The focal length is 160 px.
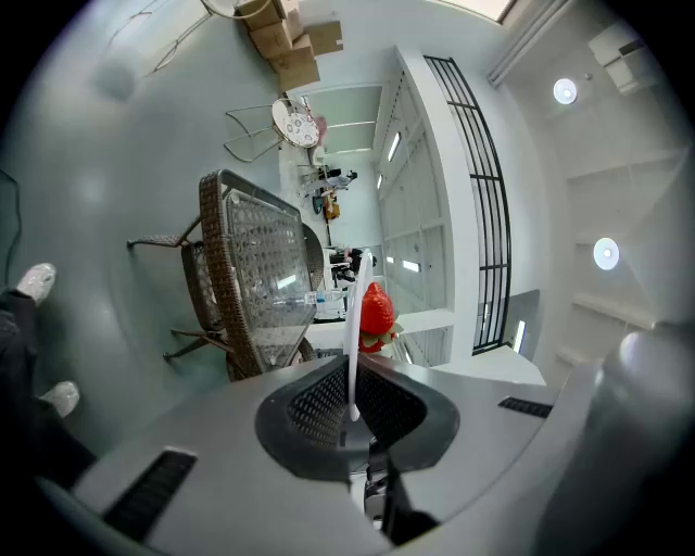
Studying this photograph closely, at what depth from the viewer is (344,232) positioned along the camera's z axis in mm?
6316

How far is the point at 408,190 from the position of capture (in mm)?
3736

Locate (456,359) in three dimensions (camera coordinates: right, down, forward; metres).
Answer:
(1.832, 1.427, 2.314)

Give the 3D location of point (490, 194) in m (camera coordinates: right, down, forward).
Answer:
(2.271, -1.308, 1.984)

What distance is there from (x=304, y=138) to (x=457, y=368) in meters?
3.626

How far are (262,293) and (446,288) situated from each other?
3016 millimetres

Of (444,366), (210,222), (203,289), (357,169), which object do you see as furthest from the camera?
(357,169)

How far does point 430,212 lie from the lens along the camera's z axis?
2920 millimetres

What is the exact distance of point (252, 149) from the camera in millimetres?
1307

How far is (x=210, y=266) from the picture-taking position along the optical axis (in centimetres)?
32.9

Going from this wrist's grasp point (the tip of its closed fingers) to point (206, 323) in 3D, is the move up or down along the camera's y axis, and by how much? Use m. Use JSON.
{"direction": "down", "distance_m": 0.143}

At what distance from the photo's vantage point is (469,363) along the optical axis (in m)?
2.169

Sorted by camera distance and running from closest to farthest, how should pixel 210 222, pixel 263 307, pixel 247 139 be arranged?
pixel 210 222 → pixel 263 307 → pixel 247 139

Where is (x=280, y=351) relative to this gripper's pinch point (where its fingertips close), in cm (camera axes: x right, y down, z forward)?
(-23.9, 20.3, 39.7)

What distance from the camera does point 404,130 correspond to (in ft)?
9.856

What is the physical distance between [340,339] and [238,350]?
203.4cm

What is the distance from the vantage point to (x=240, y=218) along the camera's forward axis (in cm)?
39.1

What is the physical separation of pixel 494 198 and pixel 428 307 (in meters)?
2.643

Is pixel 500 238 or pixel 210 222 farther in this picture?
pixel 500 238

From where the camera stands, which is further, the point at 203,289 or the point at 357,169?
the point at 357,169

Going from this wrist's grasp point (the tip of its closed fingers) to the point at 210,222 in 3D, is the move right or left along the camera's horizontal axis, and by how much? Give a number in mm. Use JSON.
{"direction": "left", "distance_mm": 339}

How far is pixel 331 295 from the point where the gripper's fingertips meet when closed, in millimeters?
689

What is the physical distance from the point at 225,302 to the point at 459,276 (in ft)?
8.402

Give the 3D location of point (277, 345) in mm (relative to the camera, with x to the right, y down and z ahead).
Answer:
(-236, 231, 494)

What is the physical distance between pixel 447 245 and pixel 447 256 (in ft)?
0.532

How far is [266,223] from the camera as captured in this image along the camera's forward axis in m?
0.528

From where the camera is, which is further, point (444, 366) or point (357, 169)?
point (357, 169)
